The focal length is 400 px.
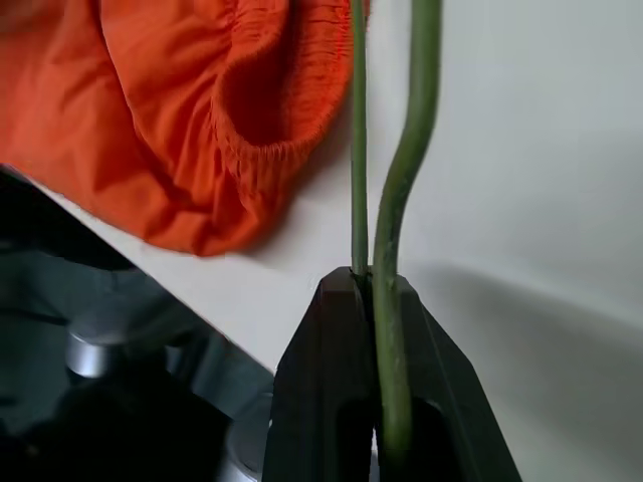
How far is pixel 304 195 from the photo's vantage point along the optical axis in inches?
5.97

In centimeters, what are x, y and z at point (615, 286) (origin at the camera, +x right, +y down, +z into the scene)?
(7.9, 1.2, 10.3)

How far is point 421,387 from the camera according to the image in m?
0.061

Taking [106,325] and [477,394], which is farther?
[106,325]

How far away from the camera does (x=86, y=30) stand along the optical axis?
205 millimetres

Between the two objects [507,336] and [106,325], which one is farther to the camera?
[106,325]

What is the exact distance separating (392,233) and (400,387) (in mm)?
25

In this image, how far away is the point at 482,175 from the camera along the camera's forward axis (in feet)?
0.402

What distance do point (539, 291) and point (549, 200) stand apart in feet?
0.087

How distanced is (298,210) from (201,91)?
7.1 cm

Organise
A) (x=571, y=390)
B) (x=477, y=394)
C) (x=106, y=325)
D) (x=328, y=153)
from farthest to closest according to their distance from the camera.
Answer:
1. (x=106, y=325)
2. (x=328, y=153)
3. (x=571, y=390)
4. (x=477, y=394)

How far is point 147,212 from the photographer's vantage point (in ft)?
0.587

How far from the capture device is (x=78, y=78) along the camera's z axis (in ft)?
0.639

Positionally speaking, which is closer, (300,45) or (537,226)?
(537,226)

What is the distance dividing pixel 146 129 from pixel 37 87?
9.1 centimetres

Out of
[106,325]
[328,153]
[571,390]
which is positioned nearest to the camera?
[571,390]

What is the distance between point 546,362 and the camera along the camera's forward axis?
0.355 feet

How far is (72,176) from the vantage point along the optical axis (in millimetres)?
192

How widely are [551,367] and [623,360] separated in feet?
0.054

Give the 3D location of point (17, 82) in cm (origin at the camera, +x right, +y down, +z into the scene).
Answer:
(-17.5, -9.3, 23.0)

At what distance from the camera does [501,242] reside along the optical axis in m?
0.117

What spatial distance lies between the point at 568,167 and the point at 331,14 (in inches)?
3.92

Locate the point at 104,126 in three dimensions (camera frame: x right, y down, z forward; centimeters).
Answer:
(-9.9, -5.4, 18.4)
